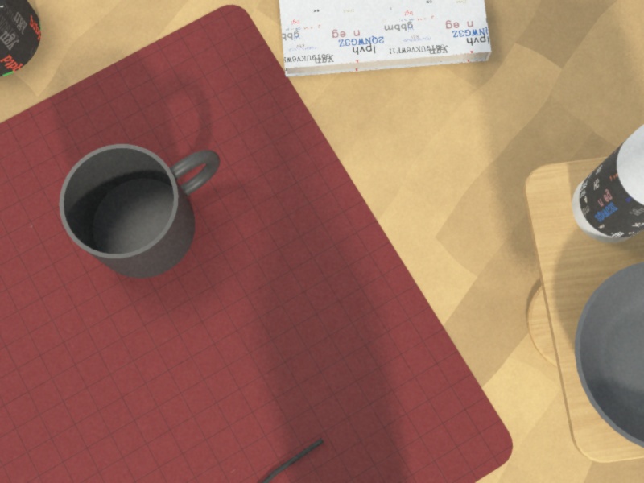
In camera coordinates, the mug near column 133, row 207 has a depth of 631mm.
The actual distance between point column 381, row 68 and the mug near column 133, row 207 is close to 233mm.
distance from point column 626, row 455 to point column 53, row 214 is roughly 453mm
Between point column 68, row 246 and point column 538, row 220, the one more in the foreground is point column 538, row 220.
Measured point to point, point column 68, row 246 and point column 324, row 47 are 261mm apart.
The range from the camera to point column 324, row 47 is 648mm.
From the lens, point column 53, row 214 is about 634mm away.
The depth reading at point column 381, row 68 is 660mm.
